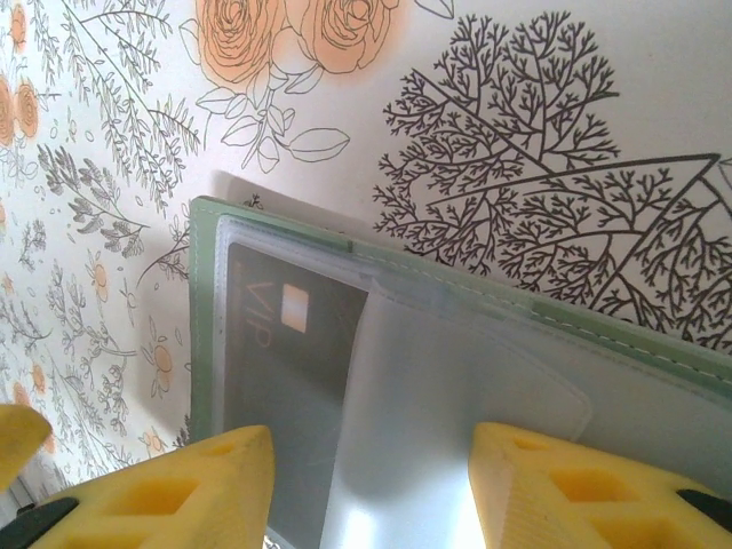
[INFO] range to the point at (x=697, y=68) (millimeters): 66
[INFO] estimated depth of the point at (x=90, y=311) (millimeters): 216
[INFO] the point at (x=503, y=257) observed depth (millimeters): 88
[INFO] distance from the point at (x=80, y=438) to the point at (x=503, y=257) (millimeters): 271
